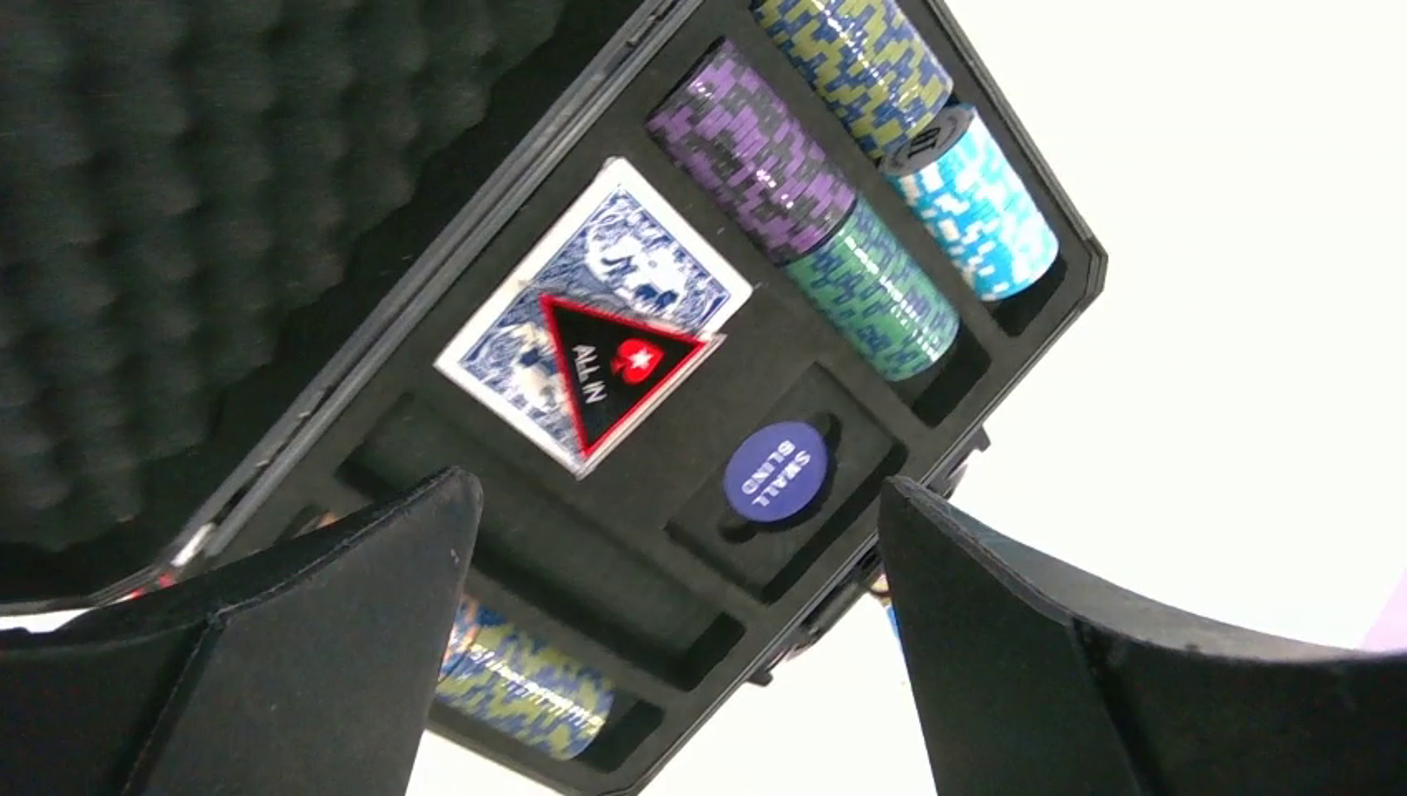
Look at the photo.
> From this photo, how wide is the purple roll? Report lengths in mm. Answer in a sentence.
The purple roll is roughly 37 mm across.
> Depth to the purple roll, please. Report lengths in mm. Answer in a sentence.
Looking through the camera, the purple roll is about 224 mm away.
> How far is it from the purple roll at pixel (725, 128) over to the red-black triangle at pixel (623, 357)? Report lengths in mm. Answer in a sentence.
The vector from the purple roll at pixel (725, 128) to the red-black triangle at pixel (623, 357) has a length of 80 mm.
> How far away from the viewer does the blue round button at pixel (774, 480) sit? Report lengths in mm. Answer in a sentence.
The camera sees the blue round button at pixel (774, 480) at a depth of 311 mm.
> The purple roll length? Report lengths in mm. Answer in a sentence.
The longest measurement of the purple roll is around 68 mm.
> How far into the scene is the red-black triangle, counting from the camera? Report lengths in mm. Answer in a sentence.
The distance from the camera to the red-black triangle is 242 mm.
